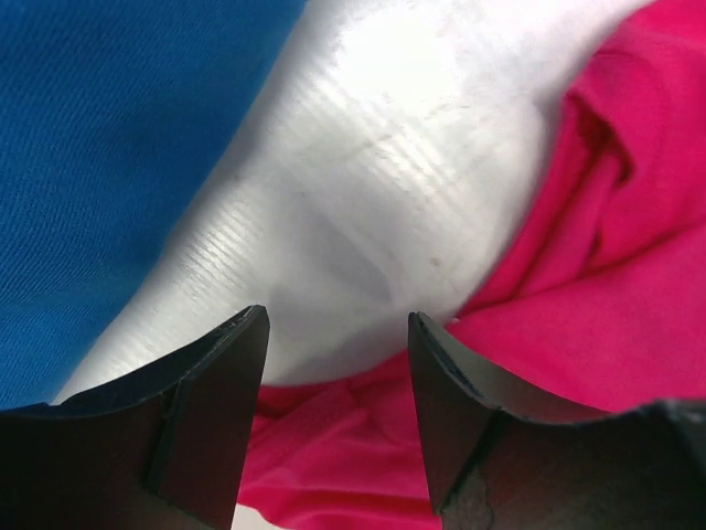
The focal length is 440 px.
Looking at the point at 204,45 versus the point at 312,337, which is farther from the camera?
the point at 312,337

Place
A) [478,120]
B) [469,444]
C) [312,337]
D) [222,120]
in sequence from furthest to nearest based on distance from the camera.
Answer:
[312,337], [478,120], [222,120], [469,444]

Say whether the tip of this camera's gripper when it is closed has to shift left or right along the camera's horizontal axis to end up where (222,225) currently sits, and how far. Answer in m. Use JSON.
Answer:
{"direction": "left", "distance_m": 0.040}

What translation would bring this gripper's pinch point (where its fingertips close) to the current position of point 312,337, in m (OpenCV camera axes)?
(-0.009, 0.008, 0.015)

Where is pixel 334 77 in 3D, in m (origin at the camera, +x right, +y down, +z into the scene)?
(-0.005, -0.061, 0.139)

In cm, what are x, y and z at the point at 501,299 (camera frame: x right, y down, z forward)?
(5.5, 1.1, 15.9)

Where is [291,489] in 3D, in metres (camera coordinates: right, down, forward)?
(-0.023, 0.087, 0.170)

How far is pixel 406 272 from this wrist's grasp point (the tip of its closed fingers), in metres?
0.031

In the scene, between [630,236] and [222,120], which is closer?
[222,120]

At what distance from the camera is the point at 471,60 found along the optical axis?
5.44 inches

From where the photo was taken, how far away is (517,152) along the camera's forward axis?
0.482 feet

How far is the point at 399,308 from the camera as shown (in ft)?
0.532

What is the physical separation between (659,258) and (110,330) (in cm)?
19.9

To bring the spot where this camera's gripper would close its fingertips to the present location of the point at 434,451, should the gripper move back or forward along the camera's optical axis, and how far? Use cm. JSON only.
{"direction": "back", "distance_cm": 4.6}

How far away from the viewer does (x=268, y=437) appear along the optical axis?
0.160 meters

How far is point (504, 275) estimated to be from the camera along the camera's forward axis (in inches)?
6.11

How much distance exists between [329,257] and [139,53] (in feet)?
0.301

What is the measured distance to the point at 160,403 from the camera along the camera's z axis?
72 mm

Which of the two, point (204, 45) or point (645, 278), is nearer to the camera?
point (204, 45)

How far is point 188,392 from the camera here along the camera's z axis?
82 millimetres

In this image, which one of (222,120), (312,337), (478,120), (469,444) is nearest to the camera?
(469,444)

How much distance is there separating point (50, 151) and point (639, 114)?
0.485 ft

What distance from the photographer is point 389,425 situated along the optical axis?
155mm

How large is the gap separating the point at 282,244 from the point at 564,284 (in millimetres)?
100

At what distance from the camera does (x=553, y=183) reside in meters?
0.142

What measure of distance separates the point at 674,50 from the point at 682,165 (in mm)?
39

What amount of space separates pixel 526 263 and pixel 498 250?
1.1cm
